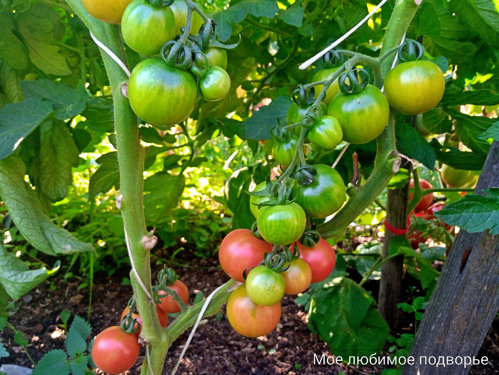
Has the red tomato near [241, 252] got more than 80 centimeters of space between it and the camera?
(1) No (2) Yes
1
Distance from camera: which is greater, the green leaf near [57, 159] or the spot at [16, 180]?
(1) the green leaf near [57, 159] (2) the spot at [16, 180]
1
Give me the range from the camera to the unripe green tomato near [414, 86].
(1) 45.2 centimeters (2) 104.2 centimeters (3) 68.6 centimeters
1
Which would the camera see as farther away: the spot at [54, 94] or the spot at [176, 112]?
(1) the spot at [176, 112] (2) the spot at [54, 94]
2
How far off is the spot at [174, 111] from whoever took this picture?
(1) 39.4 centimeters (2) 19.2 centimeters
1
What's the length of the vector from the green leaf near [57, 159] to the unripe green tomato near [414, 86]?
(1) 26.1 centimeters (2) 45.8 centimeters
2
